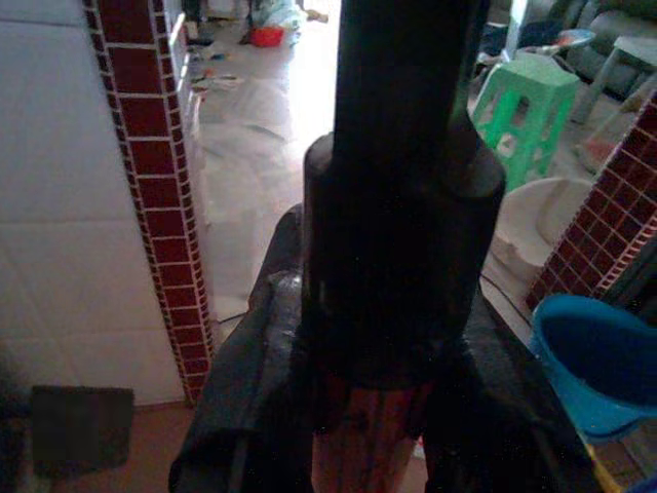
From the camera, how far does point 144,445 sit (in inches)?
32.02

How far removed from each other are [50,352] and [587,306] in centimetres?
104.3

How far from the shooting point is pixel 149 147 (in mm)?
475

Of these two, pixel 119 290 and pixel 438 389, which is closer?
pixel 438 389

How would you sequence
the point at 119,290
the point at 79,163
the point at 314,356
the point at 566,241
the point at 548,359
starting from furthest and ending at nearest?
the point at 566,241
the point at 548,359
the point at 119,290
the point at 79,163
the point at 314,356

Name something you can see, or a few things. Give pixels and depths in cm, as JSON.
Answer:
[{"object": "red handle", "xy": [369, 445], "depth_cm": 7.3}]

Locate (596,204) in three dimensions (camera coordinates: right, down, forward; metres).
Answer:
(0.597, -0.092, 0.939)

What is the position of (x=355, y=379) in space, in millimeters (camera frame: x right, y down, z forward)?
(4, 20, 62)

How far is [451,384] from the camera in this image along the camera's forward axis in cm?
6.4

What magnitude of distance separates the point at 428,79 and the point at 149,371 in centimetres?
84.3

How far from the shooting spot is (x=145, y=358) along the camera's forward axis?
2.479 feet

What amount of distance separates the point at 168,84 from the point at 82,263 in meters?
0.306

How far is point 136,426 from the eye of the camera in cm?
83.3

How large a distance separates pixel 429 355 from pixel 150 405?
3.096 feet

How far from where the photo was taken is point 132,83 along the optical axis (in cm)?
42.7

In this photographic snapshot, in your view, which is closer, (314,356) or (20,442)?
(314,356)

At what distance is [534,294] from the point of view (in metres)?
1.137

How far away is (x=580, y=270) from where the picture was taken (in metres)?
0.986
